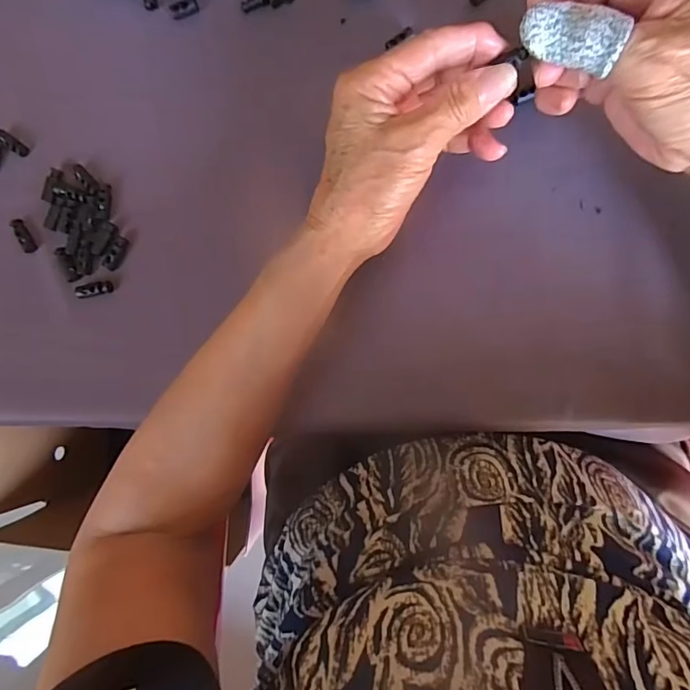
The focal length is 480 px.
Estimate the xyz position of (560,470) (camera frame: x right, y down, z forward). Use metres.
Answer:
(0.143, 0.083, 0.319)

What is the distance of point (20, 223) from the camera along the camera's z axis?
34.7 centimetres

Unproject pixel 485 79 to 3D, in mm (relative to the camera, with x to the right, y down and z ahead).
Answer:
(67, -127, 230)

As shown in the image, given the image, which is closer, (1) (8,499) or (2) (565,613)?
(2) (565,613)

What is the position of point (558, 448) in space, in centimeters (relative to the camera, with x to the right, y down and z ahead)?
(15.1, 7.3, 33.9)

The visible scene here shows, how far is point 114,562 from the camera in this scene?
26.9 centimetres

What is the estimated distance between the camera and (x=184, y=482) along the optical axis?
0.279 meters

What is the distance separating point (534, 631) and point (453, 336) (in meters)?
0.163

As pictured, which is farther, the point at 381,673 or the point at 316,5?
the point at 316,5

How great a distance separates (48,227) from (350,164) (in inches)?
9.35

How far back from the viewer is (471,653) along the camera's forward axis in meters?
0.211

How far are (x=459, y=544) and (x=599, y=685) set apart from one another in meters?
0.094

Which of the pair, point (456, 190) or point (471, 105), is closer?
point (471, 105)

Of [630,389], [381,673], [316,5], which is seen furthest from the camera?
[316,5]

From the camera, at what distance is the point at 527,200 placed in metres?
0.297

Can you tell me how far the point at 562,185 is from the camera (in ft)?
0.969

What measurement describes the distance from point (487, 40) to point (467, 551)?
270 millimetres

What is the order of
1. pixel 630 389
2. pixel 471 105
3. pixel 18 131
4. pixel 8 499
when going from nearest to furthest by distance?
pixel 471 105
pixel 630 389
pixel 18 131
pixel 8 499

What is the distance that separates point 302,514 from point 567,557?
18.2 centimetres

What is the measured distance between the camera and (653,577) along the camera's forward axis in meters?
0.280

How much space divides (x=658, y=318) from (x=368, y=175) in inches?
7.62

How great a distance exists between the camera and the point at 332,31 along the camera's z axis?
1.052 ft

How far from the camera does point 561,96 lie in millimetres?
245
